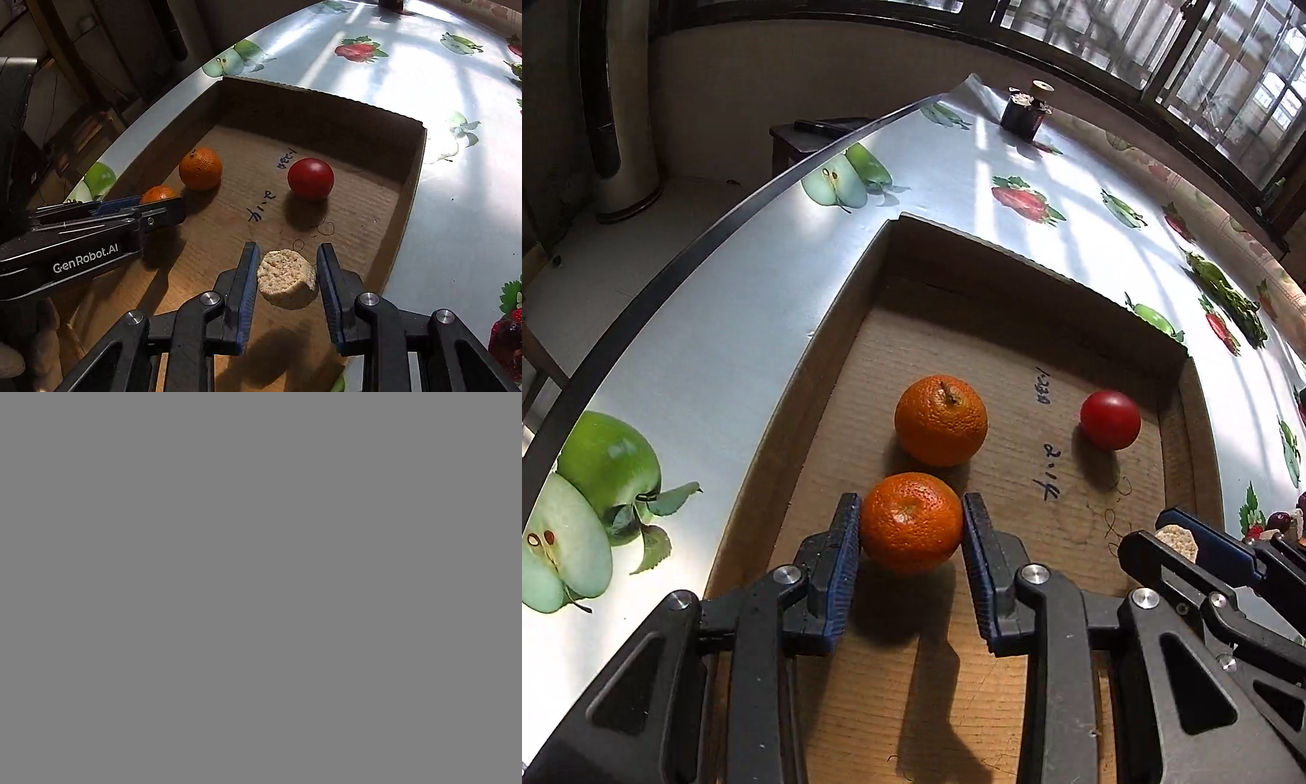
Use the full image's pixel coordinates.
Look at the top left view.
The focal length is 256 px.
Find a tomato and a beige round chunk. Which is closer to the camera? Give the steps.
Tomato: at (310, 178), depth ≈ 16.7 cm
Beige round chunk: at (288, 284), depth ≈ 9.7 cm
Comparison: 9.7 < 16.7
Closer to the camera: beige round chunk
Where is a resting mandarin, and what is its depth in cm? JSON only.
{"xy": [201, 168], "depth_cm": 18.7}
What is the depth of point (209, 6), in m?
1.494
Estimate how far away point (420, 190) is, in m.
0.175
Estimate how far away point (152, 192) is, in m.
0.179
